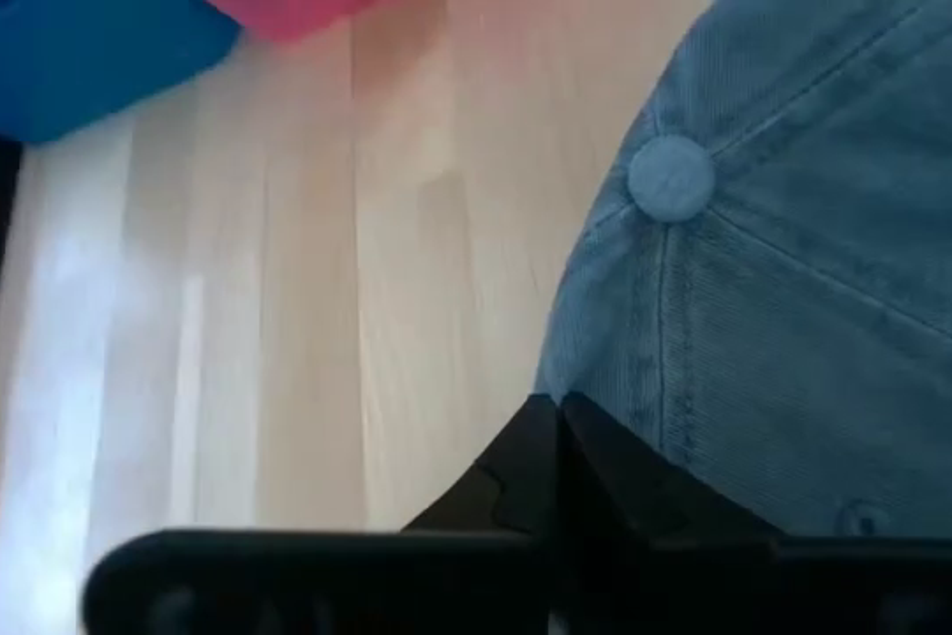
Prompt: How broad is the top button at (669,168)? No need to be exact.
Response: Just about 2 centimeters.

Prompt: Could you estimate how far the grey hat is from the camera? No need to be exact.
Response: Around 12 centimeters.

Prompt: distance from camera to the top button at (669,168)? No need to be exact.
Response: It's about 13 centimeters away.

